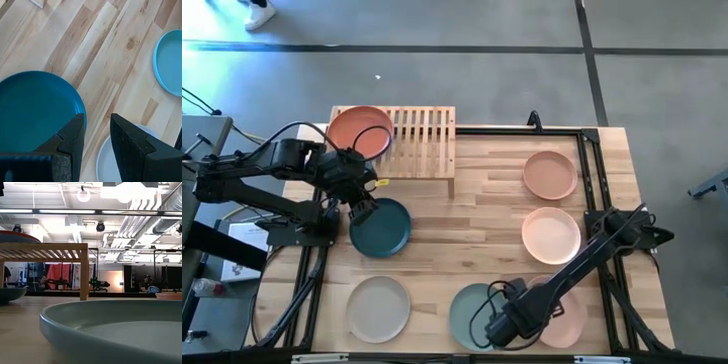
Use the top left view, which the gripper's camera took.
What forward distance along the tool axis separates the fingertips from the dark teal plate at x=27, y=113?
0.195 m more.

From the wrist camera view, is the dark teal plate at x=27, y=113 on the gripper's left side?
yes

